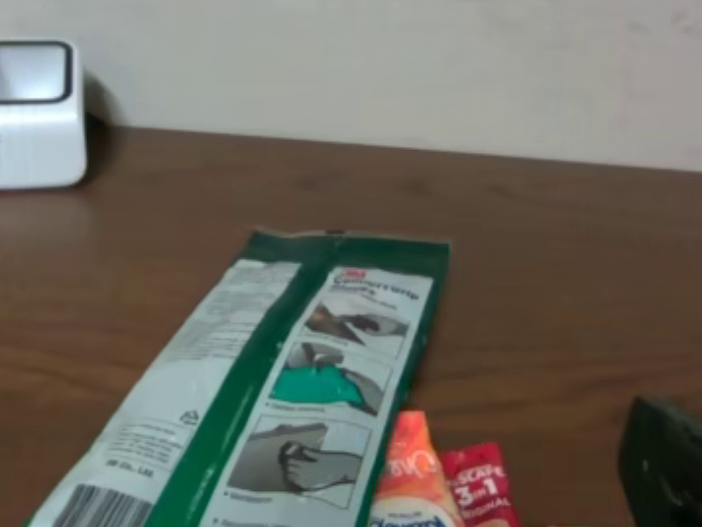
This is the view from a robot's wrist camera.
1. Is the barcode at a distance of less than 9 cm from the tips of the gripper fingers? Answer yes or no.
no
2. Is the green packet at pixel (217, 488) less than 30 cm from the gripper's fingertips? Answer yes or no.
yes
